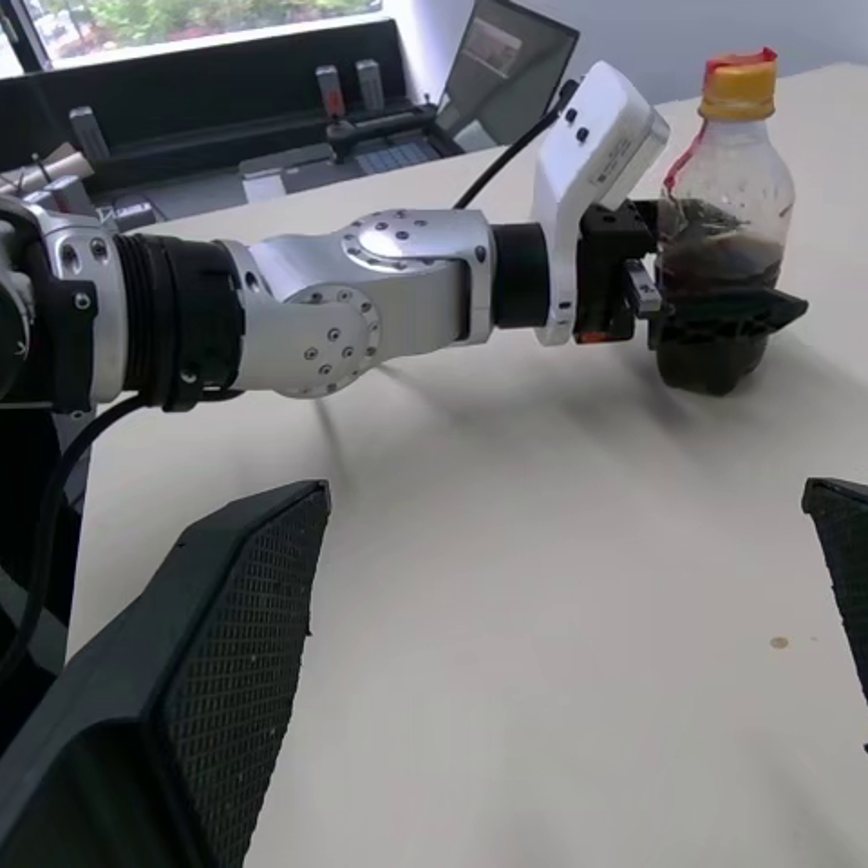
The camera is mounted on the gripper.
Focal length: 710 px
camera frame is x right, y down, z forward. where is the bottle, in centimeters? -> 10.2, -11.0, 32.1
